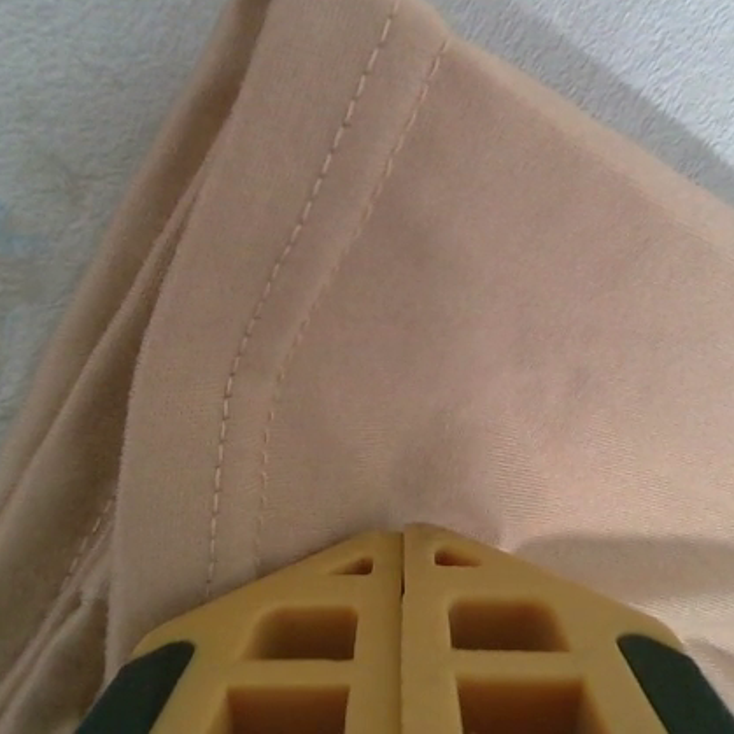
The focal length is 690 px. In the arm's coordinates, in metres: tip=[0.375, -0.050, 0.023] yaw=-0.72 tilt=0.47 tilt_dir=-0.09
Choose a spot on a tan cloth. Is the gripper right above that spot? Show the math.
Tan cloth: at (391, 291)
Where the gripper would land: (384, 538)
Gap right in the picture ≈ 0.000 m
Gap up in the picture ≈ 0.036 m
Picture right, in the arm's axes = (cos(yaw), sin(yaw)) = (cos(-0.72), sin(-0.72)) = (0.752, -0.659)
Picture up, in the arm's axes = (-sin(yaw), cos(yaw)) = (0.659, 0.752)
Move = gap right × picture right + gap up × picture up = 0.000 × (0.752, -0.659) + 0.036 × (0.659, 0.752) = (0.024, 0.027) m
New position = tip + move = (0.375, -0.050) + (0.024, 0.027) = (0.399, -0.023) m
Length of the move = √(0.024² + 0.027²) = 0.036 m
Lined up (within 0.02 m)? 0.036 ≥ 0.02, so no
